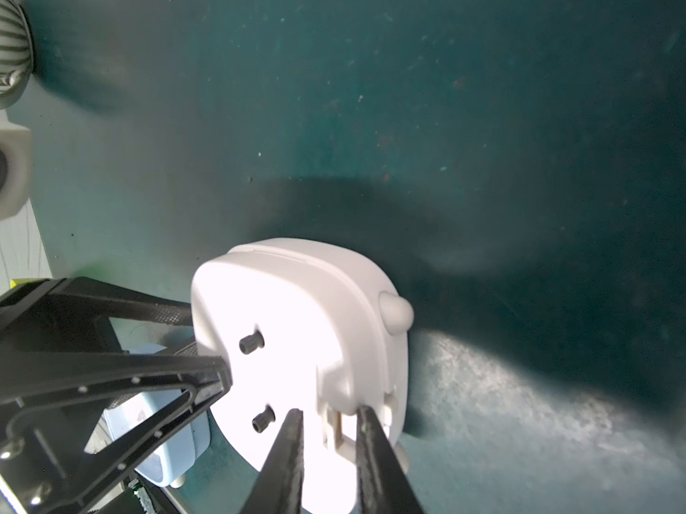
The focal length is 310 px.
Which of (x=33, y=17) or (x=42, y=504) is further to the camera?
(x=33, y=17)

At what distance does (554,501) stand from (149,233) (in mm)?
271

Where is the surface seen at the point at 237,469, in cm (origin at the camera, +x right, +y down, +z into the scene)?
(-8.4, 15.5, 24.0)

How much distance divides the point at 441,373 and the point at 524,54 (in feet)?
0.317

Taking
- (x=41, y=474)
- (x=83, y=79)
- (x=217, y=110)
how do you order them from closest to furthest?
(x=41, y=474)
(x=217, y=110)
(x=83, y=79)

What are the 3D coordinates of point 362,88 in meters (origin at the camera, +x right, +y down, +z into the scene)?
(0.006, -0.056, 0.111)

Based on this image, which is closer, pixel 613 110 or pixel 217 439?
pixel 613 110

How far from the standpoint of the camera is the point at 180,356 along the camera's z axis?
11.8 cm

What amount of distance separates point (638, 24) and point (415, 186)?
0.194 ft

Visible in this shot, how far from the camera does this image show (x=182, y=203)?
196 millimetres

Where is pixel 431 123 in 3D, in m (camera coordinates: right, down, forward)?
(0.028, -0.040, 0.101)

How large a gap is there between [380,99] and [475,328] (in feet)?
0.260

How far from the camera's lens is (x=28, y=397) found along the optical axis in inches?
3.60

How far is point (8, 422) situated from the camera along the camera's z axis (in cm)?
8.9

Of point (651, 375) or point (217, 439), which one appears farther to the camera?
point (217, 439)

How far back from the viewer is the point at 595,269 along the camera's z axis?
0.285ft

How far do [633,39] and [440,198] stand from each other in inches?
2.07

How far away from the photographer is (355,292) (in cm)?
10.2

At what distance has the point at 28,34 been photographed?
278mm

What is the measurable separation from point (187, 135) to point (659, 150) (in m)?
0.196

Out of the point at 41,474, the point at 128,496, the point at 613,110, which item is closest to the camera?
the point at 613,110

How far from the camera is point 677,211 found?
0.251 feet

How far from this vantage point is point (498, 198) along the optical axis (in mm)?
95
